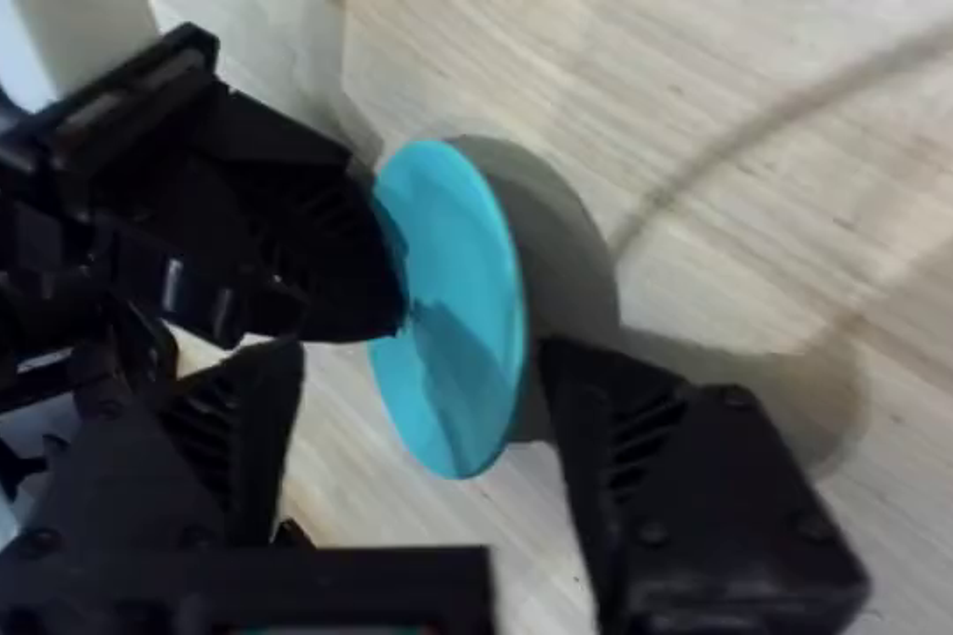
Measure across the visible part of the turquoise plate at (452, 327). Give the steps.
Physical span ≈ 11.2 cm
Edges: (447, 143), (447, 478)
Span in pixels = 478 - 143 = 335 px
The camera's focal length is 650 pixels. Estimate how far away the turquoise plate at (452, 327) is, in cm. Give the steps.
Depth = focal length × physical span / span in pixels = 650 × 11.2 / 335 = 21.7 cm
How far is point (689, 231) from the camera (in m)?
0.181
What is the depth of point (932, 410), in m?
0.153
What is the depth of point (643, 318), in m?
0.197
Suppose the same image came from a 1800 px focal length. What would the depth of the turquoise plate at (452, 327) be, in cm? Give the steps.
Depth = focal length × physical span / span in pixels = 1800 × 11.2 / 335 = 60.2 cm
